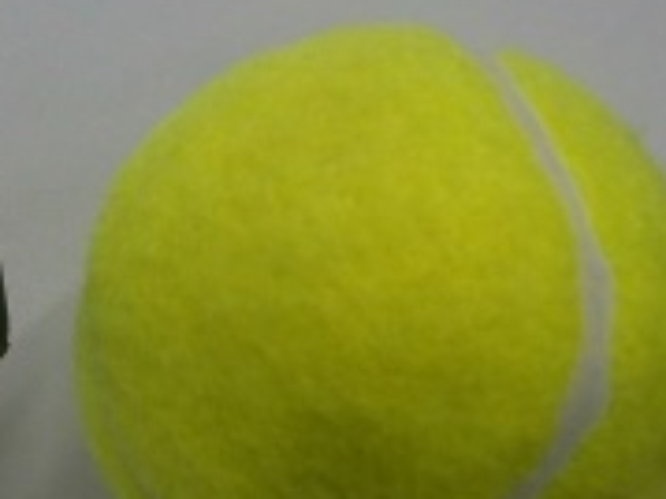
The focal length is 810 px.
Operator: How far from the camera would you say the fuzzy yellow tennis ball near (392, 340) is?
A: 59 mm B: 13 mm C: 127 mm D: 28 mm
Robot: A
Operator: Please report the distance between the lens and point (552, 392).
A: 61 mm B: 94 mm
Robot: A
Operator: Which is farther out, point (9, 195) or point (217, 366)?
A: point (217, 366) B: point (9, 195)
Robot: B
